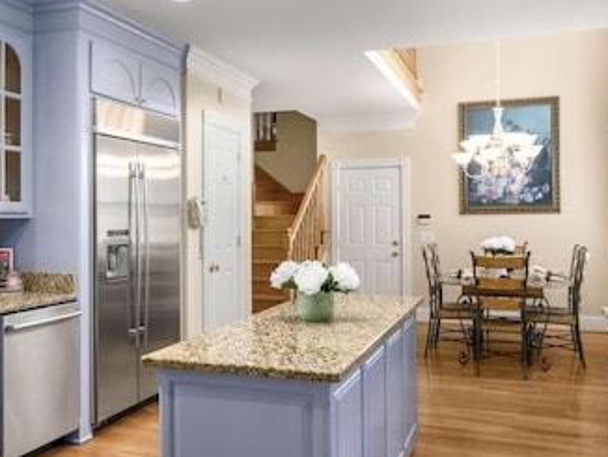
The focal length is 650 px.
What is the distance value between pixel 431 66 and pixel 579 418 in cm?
512

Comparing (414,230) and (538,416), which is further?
(414,230)

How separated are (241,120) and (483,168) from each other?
3.52 metres

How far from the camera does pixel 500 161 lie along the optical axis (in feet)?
23.5

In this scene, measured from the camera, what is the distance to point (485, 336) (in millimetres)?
7569

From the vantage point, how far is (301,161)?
32.9 ft

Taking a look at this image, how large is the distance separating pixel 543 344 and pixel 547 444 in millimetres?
3059

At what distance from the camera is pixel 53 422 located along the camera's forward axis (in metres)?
3.60

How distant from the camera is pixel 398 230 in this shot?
843 cm

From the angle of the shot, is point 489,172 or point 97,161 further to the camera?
point 489,172

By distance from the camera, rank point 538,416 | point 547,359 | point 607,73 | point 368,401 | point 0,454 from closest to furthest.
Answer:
1. point 368,401
2. point 0,454
3. point 538,416
4. point 547,359
5. point 607,73

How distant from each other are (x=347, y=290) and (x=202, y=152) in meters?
2.70

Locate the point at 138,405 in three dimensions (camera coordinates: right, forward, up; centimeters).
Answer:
(-116, 448, -124)

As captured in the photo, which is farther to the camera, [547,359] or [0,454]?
[547,359]

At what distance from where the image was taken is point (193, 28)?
4.49 m

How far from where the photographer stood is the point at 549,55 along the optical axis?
26.0 feet

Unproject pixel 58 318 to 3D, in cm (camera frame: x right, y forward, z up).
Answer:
(-141, 363, -51)

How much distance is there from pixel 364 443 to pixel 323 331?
1.55ft

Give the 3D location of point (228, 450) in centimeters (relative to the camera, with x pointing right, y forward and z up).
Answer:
(-25, 214, -73)

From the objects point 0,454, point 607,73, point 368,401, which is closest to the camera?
point 368,401

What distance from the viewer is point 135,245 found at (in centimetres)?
428

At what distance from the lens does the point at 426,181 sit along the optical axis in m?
8.38

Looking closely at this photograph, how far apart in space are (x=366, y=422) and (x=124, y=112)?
2650 millimetres
